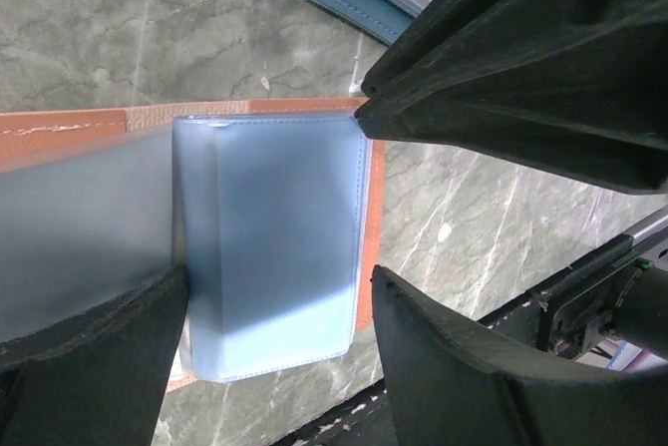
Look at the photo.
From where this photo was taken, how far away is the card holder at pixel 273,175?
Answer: 0.140 metres
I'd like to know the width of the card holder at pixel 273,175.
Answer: 0.064 metres
